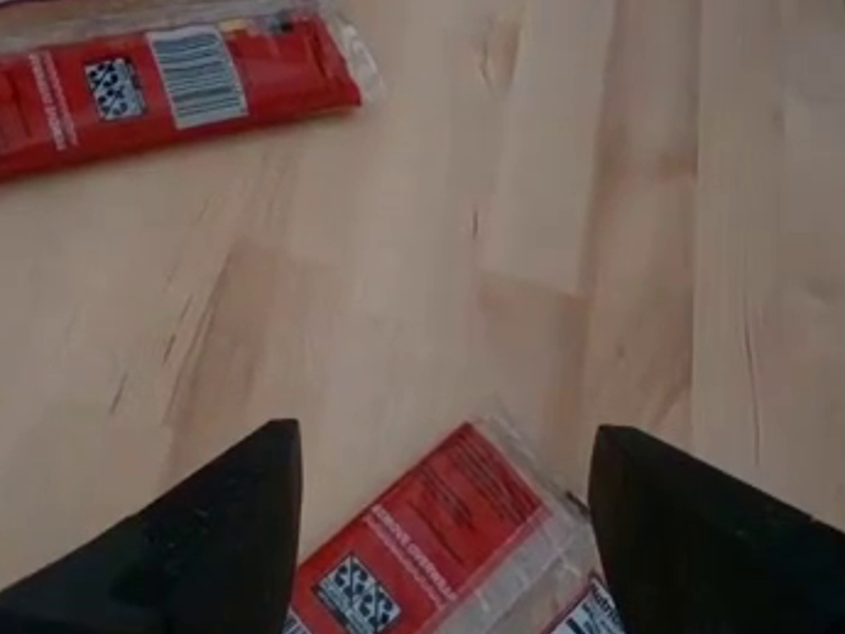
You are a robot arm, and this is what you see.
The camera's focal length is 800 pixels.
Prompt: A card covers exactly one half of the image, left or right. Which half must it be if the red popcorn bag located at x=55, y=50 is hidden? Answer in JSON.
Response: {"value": "left"}

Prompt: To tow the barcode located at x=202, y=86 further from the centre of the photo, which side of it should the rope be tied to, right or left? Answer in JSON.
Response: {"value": "left"}

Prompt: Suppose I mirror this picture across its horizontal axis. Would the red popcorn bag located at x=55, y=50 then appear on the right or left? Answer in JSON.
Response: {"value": "left"}

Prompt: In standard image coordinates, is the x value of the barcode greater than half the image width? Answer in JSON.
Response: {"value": "no"}

